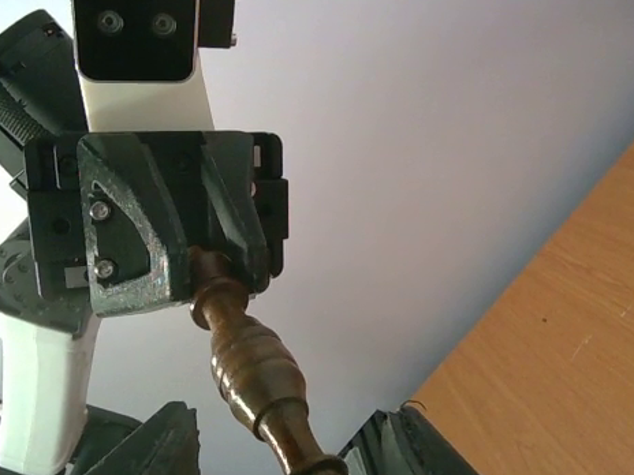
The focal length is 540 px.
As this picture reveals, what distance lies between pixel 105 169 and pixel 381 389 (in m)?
0.752

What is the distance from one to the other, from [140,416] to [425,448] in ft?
2.761

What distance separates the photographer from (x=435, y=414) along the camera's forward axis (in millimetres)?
726

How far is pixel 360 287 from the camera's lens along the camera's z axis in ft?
2.575

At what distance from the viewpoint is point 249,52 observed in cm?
65.8

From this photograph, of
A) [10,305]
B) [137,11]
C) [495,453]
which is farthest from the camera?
[495,453]

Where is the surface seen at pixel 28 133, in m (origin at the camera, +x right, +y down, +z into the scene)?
(-0.136, -0.049, 0.244)

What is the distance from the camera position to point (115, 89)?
188 millimetres

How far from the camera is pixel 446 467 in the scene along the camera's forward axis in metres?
0.068

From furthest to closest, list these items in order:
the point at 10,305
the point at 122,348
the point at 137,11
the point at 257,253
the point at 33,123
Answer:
the point at 122,348 > the point at 10,305 > the point at 33,123 > the point at 137,11 > the point at 257,253

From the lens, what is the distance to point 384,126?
71.1cm

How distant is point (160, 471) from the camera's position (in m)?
0.068

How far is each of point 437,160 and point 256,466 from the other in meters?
0.570

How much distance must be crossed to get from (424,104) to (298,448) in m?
0.664

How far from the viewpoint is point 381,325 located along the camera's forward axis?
31.88 inches

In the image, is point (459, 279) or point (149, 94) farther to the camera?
point (459, 279)

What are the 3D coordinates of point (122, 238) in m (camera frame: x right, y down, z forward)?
(-0.067, 0.000, 0.182)

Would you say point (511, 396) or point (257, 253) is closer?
point (257, 253)

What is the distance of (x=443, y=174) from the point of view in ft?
2.434

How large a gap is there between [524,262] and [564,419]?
28.8 cm

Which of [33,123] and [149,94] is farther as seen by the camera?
[33,123]

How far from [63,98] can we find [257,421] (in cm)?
20.4

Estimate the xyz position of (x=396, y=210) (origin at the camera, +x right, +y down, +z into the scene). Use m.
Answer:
(0.110, -0.037, 0.752)
